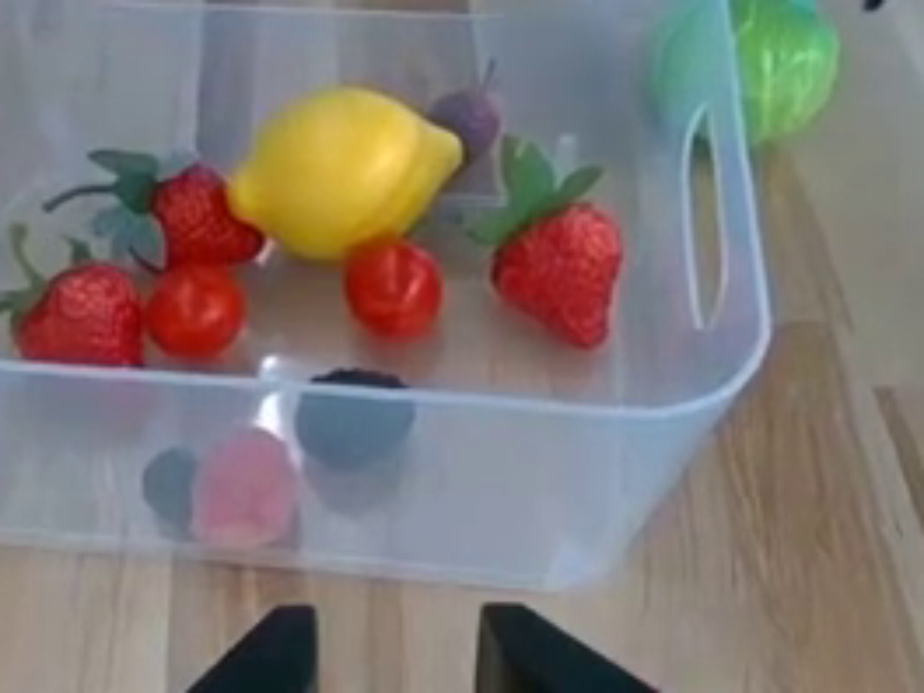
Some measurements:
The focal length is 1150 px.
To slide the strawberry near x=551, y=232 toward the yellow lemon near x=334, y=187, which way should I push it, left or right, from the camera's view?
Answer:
left
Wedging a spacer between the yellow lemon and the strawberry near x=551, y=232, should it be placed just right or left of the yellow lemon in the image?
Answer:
right
